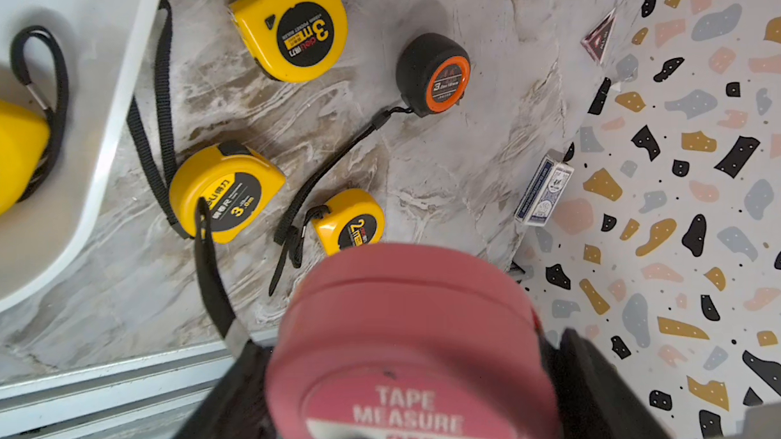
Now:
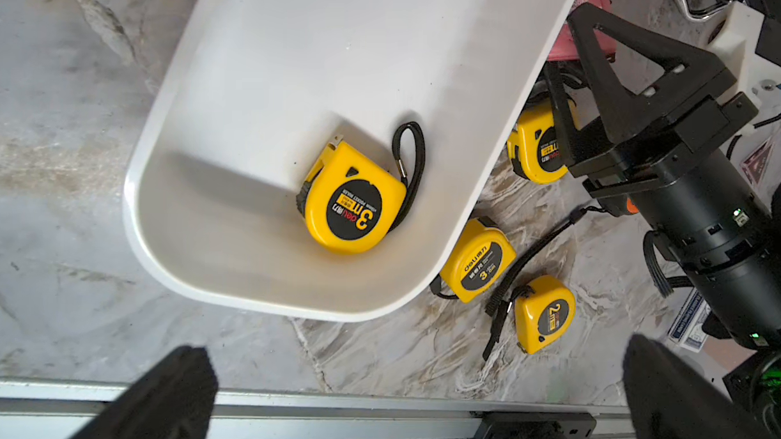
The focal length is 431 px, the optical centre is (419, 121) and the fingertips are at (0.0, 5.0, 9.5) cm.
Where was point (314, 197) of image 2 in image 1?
out of view
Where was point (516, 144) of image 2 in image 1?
[246, 38]
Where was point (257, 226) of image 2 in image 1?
out of view
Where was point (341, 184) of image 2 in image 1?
out of view
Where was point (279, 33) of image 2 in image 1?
out of view
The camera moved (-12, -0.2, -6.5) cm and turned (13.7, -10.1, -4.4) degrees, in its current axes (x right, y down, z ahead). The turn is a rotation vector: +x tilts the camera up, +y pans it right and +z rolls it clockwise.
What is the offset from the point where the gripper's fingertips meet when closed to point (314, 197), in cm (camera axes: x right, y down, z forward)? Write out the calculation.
In image 1: out of view, so can't triangulate
Depth ≈ 23.8 cm
Right of the camera ≈ -5.8 cm
Down from the camera ≈ 4.0 cm
From the fingertips = (right, down, depth) − fingertips = (-5.8, 4.0, 23.8) − (0.0, 5.0, 9.5) = (-5.8, -1.0, 14.3) cm
Would the fingertips close on that exact spot? no
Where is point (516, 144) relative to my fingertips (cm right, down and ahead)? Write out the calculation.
In image 1: (246, 38)
Lens distortion: small
Corrected for the turn = (246, 38) rotated by (-13.7, 10.1, 4.4) degrees = (334, 134)
Disparity in x = 334 − 516 = -182 px
Pixels from centre = 334 − 419 = -85 px
Depth = (focal length × move right − pixels from centre × move ahead) / disparity = (431 × (-12) − (-85) × (-6.5)) / (-182) = (-5172 − 552.5) / (-182) = -5724.5 / (-182) = 31.5 cm
Right of the camera = (x − centre x) × depth / focal length = (516 − 419) × 31.5 / 431 = 7.1 cm
Down from the camera = (y − centre y) × depth / focal length = (144 − 121) × 31.5 / 431 = 1.7 cm
From the fingertips = (right, down, depth) − fingertips = (7.1, 1.7, 31.5) − (0.0, 5.0, 9.5) = (7.1, -3.3, 22.0) cm
Would the fingertips close on that exact spot? no
